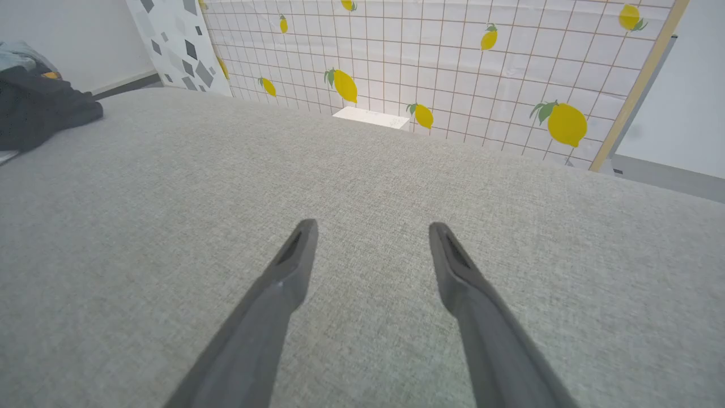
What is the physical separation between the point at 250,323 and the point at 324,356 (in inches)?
2.48

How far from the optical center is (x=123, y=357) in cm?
11.7

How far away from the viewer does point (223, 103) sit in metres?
0.37

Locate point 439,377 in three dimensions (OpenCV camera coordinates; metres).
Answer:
(0.030, 0.068, 0.108)

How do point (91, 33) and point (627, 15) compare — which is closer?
point (627, 15)

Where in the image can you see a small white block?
(371,118)

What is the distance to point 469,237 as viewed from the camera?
0.16 meters

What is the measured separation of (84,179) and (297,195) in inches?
7.59

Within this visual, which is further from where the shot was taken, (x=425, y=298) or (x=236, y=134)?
(x=236, y=134)

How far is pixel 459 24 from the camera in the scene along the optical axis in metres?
0.62

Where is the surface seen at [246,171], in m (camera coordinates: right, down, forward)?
(-0.094, -0.025, 0.226)

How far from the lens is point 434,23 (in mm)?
640

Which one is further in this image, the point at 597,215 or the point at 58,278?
the point at 597,215

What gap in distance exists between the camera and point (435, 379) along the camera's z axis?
0.351ft

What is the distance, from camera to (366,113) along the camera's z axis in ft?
2.80

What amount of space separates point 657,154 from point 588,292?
0.89 metres

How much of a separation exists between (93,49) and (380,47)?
1664 millimetres

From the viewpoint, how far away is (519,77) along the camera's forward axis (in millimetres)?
616
